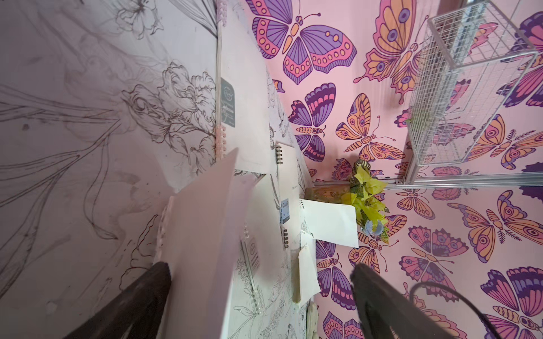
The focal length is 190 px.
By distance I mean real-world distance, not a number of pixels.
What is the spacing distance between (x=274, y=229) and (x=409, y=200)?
706 mm

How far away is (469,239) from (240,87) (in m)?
0.93

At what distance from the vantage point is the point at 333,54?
466 mm

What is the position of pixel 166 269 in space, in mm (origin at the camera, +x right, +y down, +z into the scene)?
(-46, 47, 92)

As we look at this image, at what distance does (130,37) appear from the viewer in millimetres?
175

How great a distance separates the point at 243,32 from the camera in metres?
0.38

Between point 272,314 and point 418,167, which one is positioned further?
point 418,167

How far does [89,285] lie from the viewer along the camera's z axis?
13.5cm

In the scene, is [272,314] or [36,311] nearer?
[36,311]

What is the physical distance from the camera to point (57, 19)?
0.13 metres

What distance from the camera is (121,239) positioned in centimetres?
15.6

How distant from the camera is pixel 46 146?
0.12m

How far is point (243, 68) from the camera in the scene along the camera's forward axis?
0.36 meters

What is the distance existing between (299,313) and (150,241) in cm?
56.6

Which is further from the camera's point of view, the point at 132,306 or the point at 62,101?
the point at 62,101

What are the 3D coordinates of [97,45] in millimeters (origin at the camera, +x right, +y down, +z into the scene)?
(-131, -90, 150)

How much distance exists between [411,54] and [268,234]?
506mm
